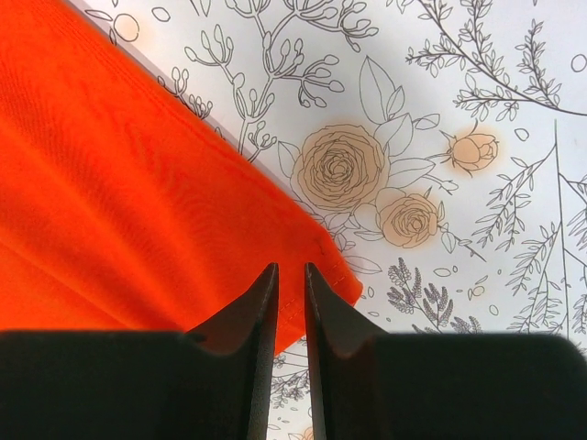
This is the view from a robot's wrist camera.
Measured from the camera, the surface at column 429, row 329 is 0.192 meters away.
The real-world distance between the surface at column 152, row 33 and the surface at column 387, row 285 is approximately 0.149 meters.
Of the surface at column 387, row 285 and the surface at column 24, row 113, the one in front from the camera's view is the surface at column 24, row 113.
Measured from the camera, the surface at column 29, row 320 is 0.179 meters away.
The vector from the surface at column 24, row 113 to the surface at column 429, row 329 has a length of 0.209 meters.
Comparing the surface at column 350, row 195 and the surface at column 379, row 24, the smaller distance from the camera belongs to the surface at column 379, row 24.
